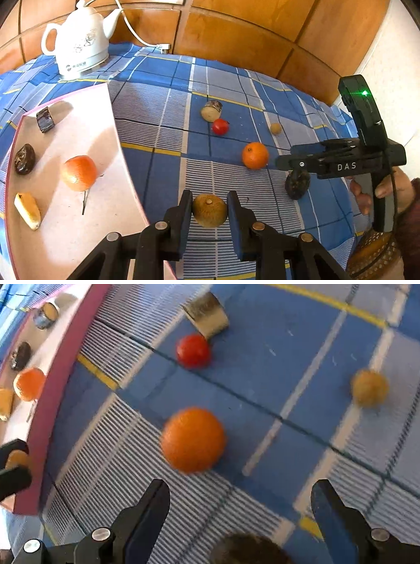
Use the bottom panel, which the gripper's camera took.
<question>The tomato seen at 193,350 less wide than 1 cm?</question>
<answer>No.</answer>
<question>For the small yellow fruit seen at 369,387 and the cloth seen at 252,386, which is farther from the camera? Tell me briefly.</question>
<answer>The cloth, I'd say.</answer>
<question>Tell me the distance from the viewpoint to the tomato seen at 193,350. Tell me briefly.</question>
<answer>17.8 cm or so.</answer>
